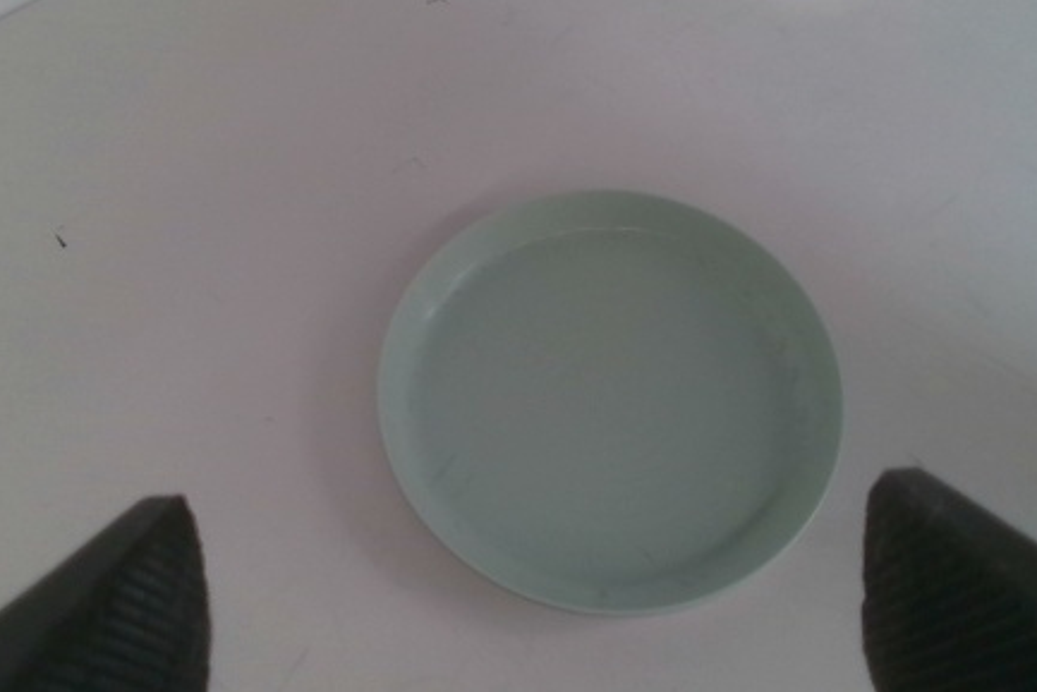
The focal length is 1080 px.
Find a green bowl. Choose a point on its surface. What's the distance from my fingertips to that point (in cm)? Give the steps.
Where the fingertips would meet: at (543, 572), depth ≈ 11.9 cm
Green bowl: at (611, 396), depth ≈ 46.5 cm
Forward = object depth - fingertip depth = 46.5 - 11.9 = 34.6 cm
Right of the fingertips ≈ 4.1 cm
Down from the fingertips ≈ 1.4 cm
Straight-line distance = √(forward² + right² + down²) = √(34.6² + 4.1² + 1.4²) = 34.9 cm
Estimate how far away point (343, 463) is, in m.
0.45
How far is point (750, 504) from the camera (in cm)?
43.5
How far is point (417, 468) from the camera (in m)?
0.45
